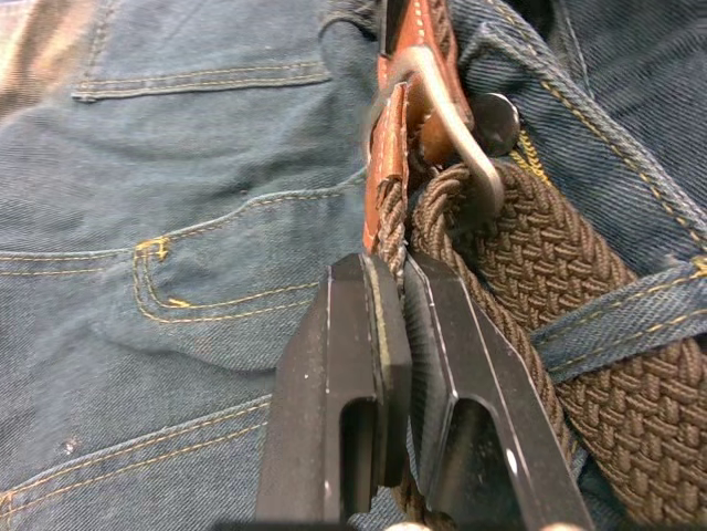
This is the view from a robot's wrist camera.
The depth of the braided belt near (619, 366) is 3 inches.
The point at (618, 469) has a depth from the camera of 3 inches.
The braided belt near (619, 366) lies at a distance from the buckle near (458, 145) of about 2 inches.
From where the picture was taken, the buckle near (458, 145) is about 4 inches away.
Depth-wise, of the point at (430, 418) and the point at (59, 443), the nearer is the point at (430, 418).
